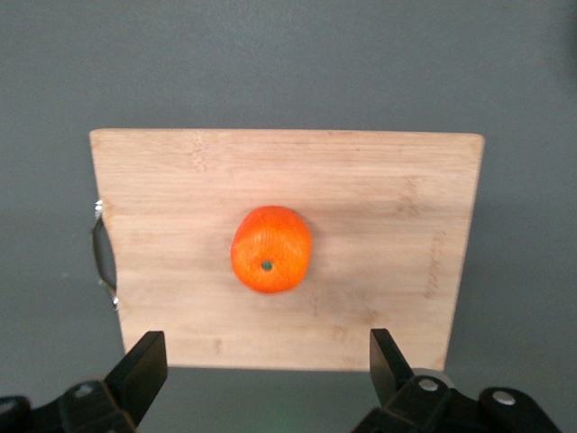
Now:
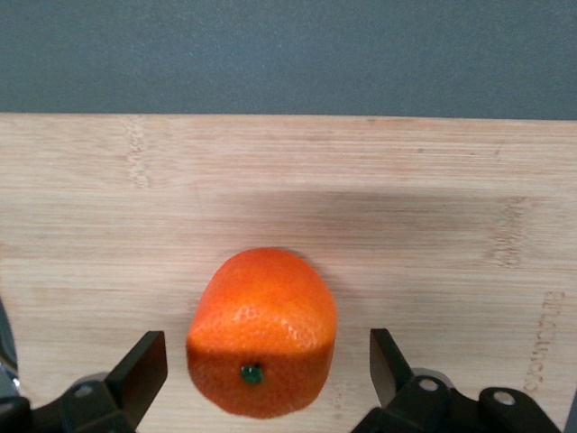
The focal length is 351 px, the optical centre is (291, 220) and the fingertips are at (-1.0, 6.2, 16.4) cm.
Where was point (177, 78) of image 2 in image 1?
[219, 108]
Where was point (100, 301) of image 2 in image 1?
[171, 241]
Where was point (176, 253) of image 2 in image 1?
[218, 210]
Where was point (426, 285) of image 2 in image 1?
[365, 228]
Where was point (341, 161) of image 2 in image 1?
[314, 156]
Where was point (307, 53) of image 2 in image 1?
[295, 95]
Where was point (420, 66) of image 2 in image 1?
[358, 102]
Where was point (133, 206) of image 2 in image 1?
[194, 182]
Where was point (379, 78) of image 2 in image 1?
[335, 108]
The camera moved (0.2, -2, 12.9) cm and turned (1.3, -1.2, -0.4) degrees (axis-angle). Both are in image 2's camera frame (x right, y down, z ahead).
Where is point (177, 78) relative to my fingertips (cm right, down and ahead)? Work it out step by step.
Match in image 1: (219, 108)
Lens distortion: small
Corrected for the turn = (219, 108) rotated by (-1.3, 1.2, 0.4) degrees = (228, 117)
Shift in x = 228 - 177 = 51 px
Pixels from centre = 228 - 291 = -63 px
Depth = (focal length × move right - pixels from centre × move ahead) / shift = (351 × 0.2 - (-63) × 12.9) / 51 = (70.2 - (-812.7)) / 51 = 882.9 / 51 = 17.3 cm
Right of the camera = (x - centre x) × depth / focal length = (177 - 291) × 17.3 / 351 = -5.6 cm
Down from the camera = (y - centre y) × depth / focal length = (78 - 220) × 17.3 / 351 = -7.0 cm
From the fingertips = (right, down, depth) - fingertips = (-5.6, -7.0, 17.3) - (-1.0, 6.2, 16.4) = (-4.6, -13.2, 0.9) cm
Would closing now pinch that exact spot? no
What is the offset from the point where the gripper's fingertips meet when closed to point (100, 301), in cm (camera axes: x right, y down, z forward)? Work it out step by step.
Match in image 1: (171, 241)
Lens distortion: small
Corrected for the turn = (171, 241) rotated by (-1.3, 1.2, 0.4) degrees = (179, 248)
Shift in x = 179 - 100 = 79 px
Pixels from centre = 179 - 291 = -112 px
Depth = (focal length × move right - pixels from centre × move ahead) / shift = (351 × 0.2 - (-112) × 12.9) / 79 = (70.2 - (-1444.8)) / 79 = 1515 / 79 = 19.2 cm
Right of the camera = (x - centre x) × depth / focal length = (100 - 291) × 19.2 / 351 = -10.4 cm
Down from the camera = (y - centre y) × depth / focal length = (301 - 220) × 19.2 / 351 = 4.4 cm
From the fingertips = (right, down, depth) - fingertips = (-10.4, 4.4, 19.2) - (-1.0, 6.2, 16.4) = (-9.4, -1.8, 2.8) cm
Would closing now pinch that exact spot? no
